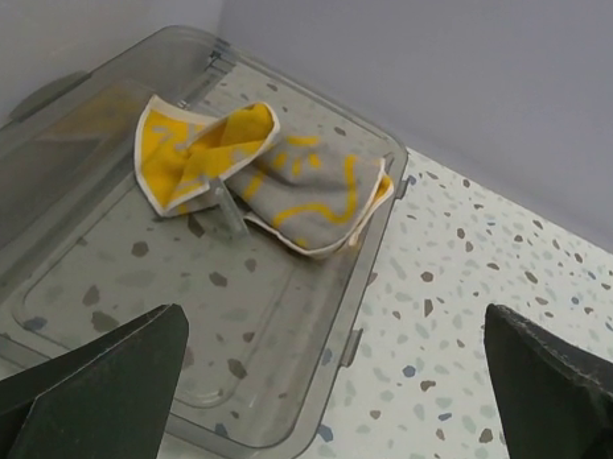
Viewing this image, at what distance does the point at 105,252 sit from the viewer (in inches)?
18.77

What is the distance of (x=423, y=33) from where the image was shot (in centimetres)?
69.0

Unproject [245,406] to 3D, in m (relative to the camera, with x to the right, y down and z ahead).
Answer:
(-0.049, 0.145, 0.425)

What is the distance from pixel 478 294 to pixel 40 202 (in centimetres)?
47.2

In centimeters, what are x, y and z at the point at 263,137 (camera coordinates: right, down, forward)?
(-4.0, -8.6, 49.3)

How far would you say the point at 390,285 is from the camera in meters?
0.568

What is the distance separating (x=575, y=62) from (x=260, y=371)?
1.845 feet

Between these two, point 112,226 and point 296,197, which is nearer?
point 112,226

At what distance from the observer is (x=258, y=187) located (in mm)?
536

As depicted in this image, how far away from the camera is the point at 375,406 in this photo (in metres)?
0.463

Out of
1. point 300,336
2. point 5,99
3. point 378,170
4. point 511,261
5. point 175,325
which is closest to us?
point 175,325

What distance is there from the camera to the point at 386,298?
554 millimetres

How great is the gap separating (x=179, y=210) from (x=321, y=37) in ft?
1.217

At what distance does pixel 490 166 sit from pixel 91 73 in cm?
56.8

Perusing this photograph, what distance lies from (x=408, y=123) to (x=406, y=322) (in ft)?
1.182

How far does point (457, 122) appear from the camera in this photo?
29.75 inches

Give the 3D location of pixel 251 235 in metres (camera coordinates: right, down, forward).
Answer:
(-0.056, 0.006, 0.548)

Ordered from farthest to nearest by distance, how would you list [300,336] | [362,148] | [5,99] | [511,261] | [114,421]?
[362,148], [511,261], [300,336], [5,99], [114,421]

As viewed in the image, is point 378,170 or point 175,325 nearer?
point 175,325

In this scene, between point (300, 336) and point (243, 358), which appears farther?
point (300, 336)

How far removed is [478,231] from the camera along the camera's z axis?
2.270 feet

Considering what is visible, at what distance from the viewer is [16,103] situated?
0.438 m

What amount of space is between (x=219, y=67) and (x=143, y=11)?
0.158 metres
